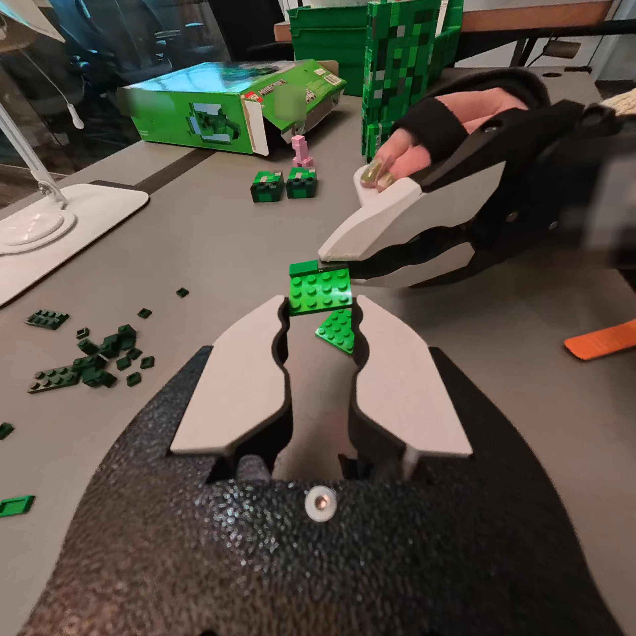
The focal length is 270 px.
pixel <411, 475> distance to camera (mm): 65
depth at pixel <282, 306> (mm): 118
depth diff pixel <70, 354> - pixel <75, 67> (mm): -1856
